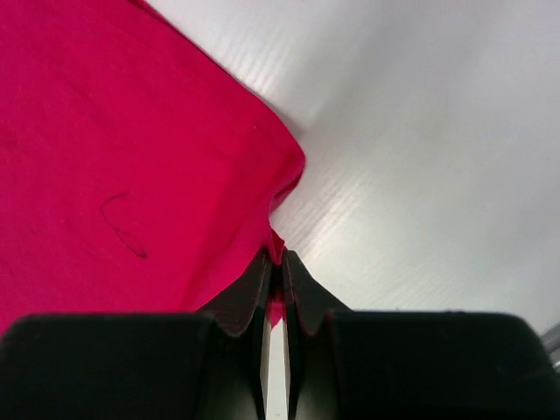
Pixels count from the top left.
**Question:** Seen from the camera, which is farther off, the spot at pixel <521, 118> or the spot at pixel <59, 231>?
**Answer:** spot at pixel <59, 231>

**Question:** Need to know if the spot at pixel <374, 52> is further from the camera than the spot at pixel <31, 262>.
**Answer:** No.

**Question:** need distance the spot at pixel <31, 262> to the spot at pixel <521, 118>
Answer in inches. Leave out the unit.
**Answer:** 13.1

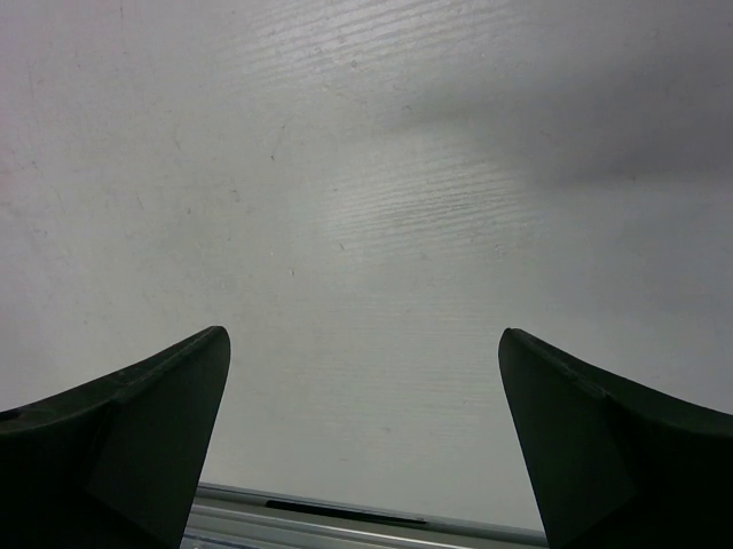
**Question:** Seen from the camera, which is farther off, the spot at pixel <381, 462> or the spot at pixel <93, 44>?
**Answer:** spot at pixel <381, 462>

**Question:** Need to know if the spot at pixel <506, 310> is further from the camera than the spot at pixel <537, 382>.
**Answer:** Yes.

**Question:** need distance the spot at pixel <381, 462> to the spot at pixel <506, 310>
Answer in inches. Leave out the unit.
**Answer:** 6.6

